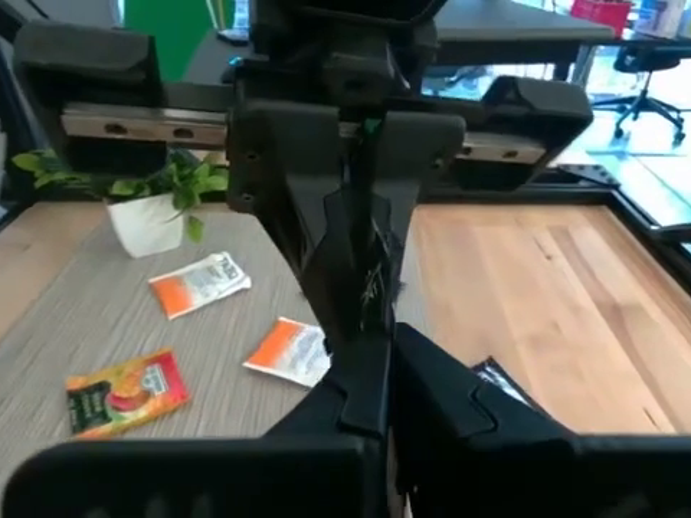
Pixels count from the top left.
(1) Compute the depth of point (673, 158) in camera coordinates. Measure in inches. Digits only.
Solution: 117.1
(2) Compute the depth of point (238, 272) in camera coordinates. Measure in inches. Digits only.
Solution: 18.4
(3) Compute the depth of point (249, 95) in camera coordinates. Measure in inches. Digits only.
Solution: 5.4
(4) Compute the depth of point (115, 268) in camera coordinates. Measure in inches. Digits only.
Solution: 18.6
